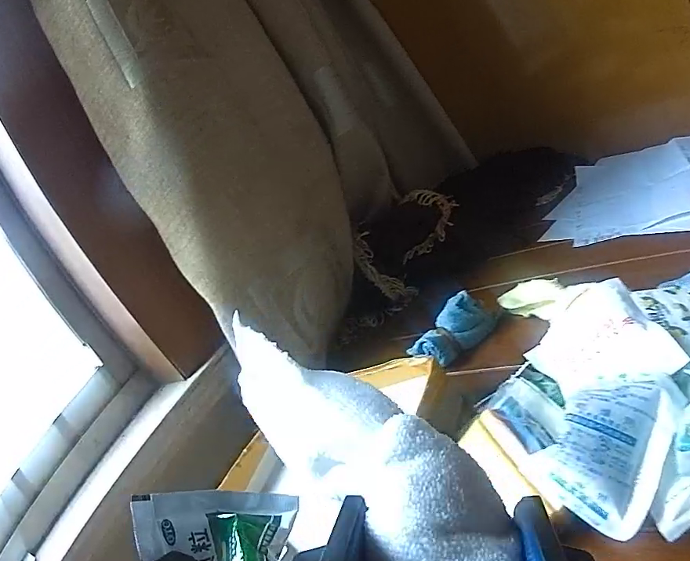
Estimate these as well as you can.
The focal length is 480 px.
(1) Camera-to-pixel <58, 429> range (meters)?
Solution: roughly 0.460 meters
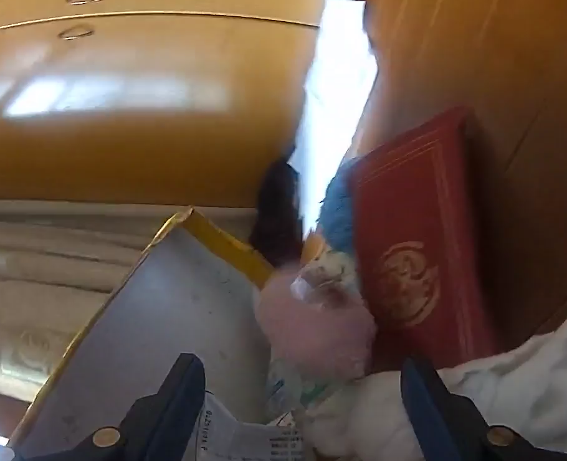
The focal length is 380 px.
(2) Camera-to-pixel <19, 63> range (meters)?
Solution: roughly 0.544 meters
